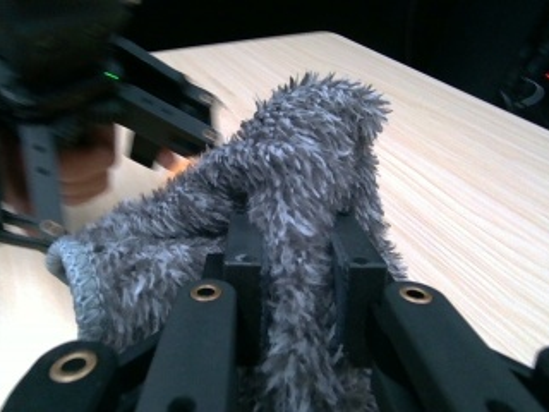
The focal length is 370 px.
Input: i need the depth for the grey fuzzy cloth at (292, 196)
A. 6.3 inches
B. 3.4 inches
Output: B. 3.4 inches
Input: Depth estimate for point (321, 90), please.
A. 3.8 inches
B. 8.0 inches
Output: A. 3.8 inches
Input: Out of point (211, 186) and point (407, 256), which one is the farther away?
A. point (407, 256)
B. point (211, 186)
Output: A. point (407, 256)
Input: please estimate depth for point (33, 83)
A. 5.5 inches
B. 9.3 inches
C. 3.3 inches
D. 15.5 inches
Output: A. 5.5 inches
Input: Range to point (283, 313)?
A. 0.6 inches
B. 1.8 inches
C. 1.1 inches
D. 3.0 inches
Output: D. 3.0 inches
Input: Point (330, 304) is how far from the camera?
A. 3.2 inches
B. 1.6 inches
C. 6.2 inches
Output: A. 3.2 inches
Input: Depth estimate for point (24, 136), please.
A. 3.6 inches
B. 8.4 inches
C. 12.8 inches
D. 5.5 inches
Output: D. 5.5 inches
Input: need distance the grey fuzzy cloth at (292, 196) to point (33, 83)
A. 4.8 inches
B. 1.7 inches
C. 2.9 inches
Output: A. 4.8 inches
